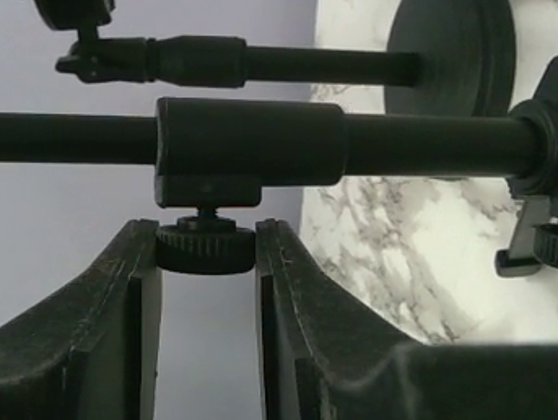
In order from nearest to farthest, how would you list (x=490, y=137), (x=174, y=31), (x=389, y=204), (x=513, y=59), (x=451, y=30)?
(x=490, y=137) → (x=513, y=59) → (x=451, y=30) → (x=389, y=204) → (x=174, y=31)

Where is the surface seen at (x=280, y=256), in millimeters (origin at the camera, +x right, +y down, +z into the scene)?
(0, 8, 116)

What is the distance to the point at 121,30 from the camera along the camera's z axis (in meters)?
0.567

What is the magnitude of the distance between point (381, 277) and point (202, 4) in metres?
0.311

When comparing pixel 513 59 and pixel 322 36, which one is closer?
pixel 513 59

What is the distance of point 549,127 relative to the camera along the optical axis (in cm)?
15.2

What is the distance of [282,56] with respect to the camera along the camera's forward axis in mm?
296

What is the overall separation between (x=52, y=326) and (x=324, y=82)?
0.795ft

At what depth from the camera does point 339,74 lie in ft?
1.009

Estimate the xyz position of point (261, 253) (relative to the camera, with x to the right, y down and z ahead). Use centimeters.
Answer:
(-0.4, 0.8, 12.2)

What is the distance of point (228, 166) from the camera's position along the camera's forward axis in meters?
0.132

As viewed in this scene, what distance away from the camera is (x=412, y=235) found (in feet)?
1.237

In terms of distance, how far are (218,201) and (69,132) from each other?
0.034m

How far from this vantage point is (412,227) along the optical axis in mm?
377

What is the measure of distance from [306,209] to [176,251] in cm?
46.5

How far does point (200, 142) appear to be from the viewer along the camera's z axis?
129 millimetres

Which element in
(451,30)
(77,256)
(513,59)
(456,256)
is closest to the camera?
(513,59)

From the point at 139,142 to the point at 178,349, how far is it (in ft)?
1.858

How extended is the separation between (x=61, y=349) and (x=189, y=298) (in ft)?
1.926

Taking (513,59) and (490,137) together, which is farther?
(513,59)

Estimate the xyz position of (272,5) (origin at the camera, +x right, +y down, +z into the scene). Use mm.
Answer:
(-6, -192, 588)

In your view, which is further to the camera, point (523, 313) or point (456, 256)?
point (456, 256)

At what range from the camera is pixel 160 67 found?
28.3 cm
